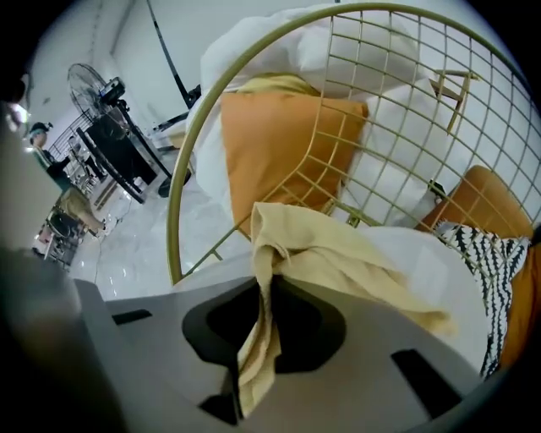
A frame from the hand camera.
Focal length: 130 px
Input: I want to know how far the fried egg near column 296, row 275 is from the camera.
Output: I don't see a fried egg.
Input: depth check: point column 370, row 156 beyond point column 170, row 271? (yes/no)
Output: Yes
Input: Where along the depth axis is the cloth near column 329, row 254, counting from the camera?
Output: 4.9 inches, roughly.
